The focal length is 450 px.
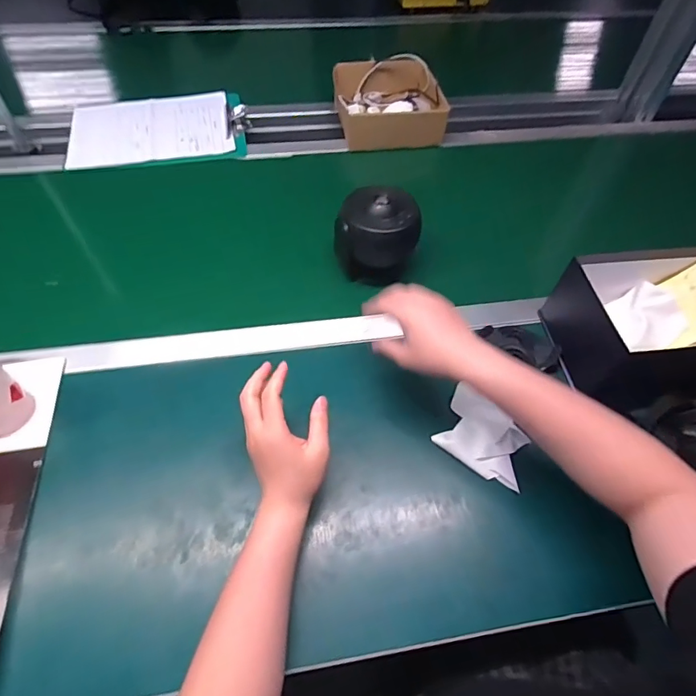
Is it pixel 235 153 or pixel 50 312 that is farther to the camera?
pixel 50 312

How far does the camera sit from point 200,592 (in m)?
0.431

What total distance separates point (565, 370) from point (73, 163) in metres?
0.856

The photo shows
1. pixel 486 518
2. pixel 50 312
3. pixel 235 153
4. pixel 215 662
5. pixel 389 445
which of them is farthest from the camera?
pixel 50 312

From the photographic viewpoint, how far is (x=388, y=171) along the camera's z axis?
88.1cm

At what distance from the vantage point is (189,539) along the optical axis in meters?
0.455

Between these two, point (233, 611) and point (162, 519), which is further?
point (162, 519)

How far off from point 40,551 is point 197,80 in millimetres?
1280

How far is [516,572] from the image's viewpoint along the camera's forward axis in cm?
44.0

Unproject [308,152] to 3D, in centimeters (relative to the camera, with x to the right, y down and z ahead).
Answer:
(-7.4, -36.4, 83.5)

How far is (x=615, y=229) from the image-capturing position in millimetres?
1086

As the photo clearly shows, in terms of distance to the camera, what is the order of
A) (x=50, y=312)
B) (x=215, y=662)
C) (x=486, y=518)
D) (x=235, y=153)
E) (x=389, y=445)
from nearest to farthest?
(x=215, y=662) < (x=486, y=518) < (x=389, y=445) < (x=235, y=153) < (x=50, y=312)

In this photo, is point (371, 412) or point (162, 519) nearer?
point (162, 519)

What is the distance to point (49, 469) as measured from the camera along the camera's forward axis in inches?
19.00

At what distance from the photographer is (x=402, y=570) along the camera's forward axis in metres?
0.449

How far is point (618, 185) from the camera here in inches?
39.91

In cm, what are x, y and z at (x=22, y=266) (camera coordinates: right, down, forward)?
(-77.2, -19.2, 106.1)

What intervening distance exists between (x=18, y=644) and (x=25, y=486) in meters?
0.146

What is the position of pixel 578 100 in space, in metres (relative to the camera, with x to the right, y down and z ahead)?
(0.527, -0.565, 1.021)

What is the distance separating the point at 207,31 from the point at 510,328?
45.18 inches

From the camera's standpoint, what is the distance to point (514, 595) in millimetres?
430

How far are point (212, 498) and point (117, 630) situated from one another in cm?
13.7

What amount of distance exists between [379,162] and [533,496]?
0.665 metres
